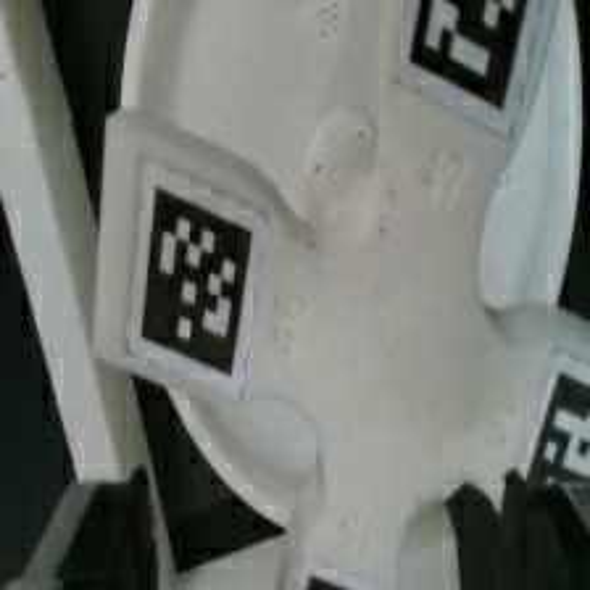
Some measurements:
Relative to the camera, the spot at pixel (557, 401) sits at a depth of 9.5 centimeters.
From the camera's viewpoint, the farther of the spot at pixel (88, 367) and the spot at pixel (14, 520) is the spot at pixel (14, 520).
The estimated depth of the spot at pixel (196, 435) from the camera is 20.5 centimeters.
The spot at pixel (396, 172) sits 8.4 centimeters from the camera.
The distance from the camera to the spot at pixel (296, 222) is 9.0 centimeters.
